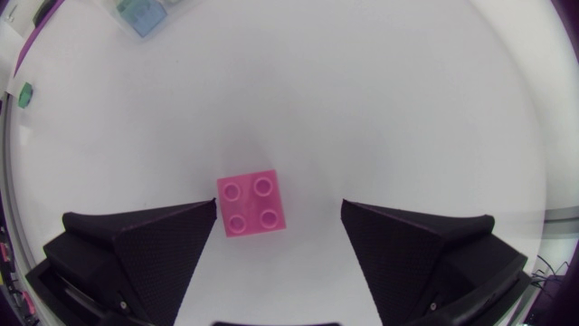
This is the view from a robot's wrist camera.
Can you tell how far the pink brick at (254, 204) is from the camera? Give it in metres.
roughly 0.101 metres

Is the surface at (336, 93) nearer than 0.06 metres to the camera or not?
no

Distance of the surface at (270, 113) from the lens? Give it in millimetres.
roughly 130 millimetres

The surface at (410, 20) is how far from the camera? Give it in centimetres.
roughly 15.8 centimetres

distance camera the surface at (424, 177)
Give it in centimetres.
roughly 12.7 centimetres

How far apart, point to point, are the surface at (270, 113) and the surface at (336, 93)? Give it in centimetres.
roughly 4.7 centimetres

